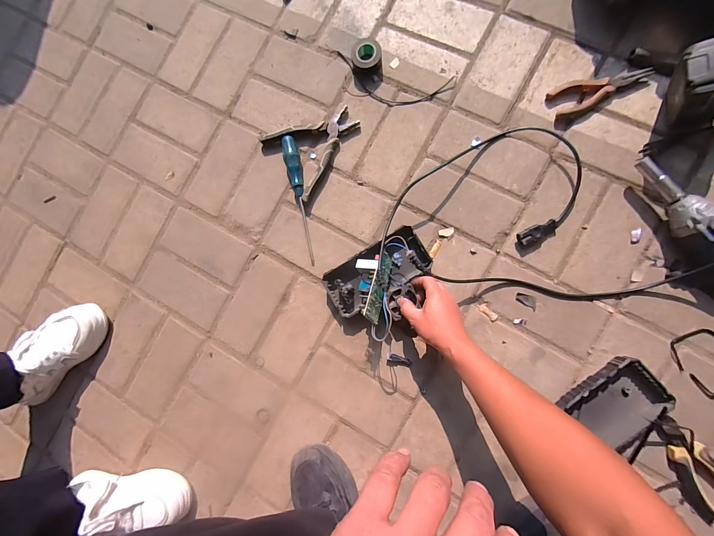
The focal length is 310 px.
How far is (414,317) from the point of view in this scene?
18.19 inches

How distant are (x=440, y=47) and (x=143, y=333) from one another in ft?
2.616

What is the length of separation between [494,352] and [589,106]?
1.450 feet

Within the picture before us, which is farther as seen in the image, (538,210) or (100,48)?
(100,48)

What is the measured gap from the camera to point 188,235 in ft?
2.048

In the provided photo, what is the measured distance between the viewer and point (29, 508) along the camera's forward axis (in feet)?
1.538

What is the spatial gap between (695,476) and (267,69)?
0.993 m

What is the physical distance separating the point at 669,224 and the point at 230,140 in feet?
2.548

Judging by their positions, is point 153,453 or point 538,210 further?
point 153,453

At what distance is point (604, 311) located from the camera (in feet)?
1.643

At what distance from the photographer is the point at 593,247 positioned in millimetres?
510

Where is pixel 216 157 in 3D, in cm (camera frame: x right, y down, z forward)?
(-28.7, -22.5, 63.1)

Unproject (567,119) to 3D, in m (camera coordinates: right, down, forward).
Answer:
(0.367, -0.258, 0.538)

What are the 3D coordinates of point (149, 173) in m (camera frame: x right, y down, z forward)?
(-0.435, -0.198, 0.649)

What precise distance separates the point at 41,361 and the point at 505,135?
0.930 m

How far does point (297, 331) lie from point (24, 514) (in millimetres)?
471

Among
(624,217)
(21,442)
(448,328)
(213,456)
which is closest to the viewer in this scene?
(448,328)

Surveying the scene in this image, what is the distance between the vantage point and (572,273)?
0.515 meters

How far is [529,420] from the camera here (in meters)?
0.313

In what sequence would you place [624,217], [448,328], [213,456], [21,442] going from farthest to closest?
[21,442], [213,456], [624,217], [448,328]

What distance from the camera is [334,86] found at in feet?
1.968

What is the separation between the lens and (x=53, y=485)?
507 millimetres

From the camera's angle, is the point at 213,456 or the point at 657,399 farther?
the point at 213,456
